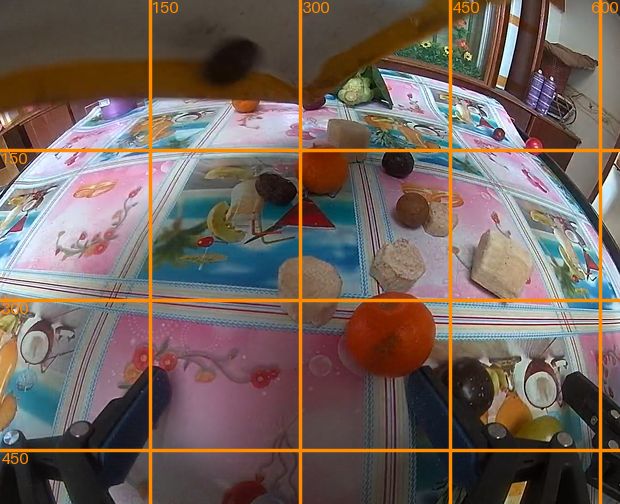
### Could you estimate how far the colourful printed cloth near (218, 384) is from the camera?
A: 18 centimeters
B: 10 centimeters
B: 10 centimeters

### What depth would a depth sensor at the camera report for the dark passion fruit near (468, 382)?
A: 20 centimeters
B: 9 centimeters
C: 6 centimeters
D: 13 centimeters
B: 9 centimeters

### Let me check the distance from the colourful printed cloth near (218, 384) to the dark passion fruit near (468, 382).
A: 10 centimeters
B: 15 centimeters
A: 10 centimeters

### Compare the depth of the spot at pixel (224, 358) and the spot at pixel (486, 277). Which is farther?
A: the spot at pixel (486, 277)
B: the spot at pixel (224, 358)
A: the spot at pixel (486, 277)

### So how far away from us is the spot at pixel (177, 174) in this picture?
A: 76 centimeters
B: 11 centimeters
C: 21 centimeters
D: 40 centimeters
C: 21 centimeters

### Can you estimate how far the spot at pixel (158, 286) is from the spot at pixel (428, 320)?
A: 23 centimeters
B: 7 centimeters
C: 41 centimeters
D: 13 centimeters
D: 13 centimeters

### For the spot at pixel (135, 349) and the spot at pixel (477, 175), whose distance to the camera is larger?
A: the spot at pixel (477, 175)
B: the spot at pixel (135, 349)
A: the spot at pixel (477, 175)

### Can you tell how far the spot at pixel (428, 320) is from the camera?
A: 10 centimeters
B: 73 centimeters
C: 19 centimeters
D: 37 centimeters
A: 10 centimeters

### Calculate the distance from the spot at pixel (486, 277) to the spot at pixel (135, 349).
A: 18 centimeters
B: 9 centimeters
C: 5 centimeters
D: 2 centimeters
A: 18 centimeters

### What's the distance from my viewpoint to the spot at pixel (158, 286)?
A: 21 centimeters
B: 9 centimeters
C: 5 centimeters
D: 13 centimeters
D: 13 centimeters

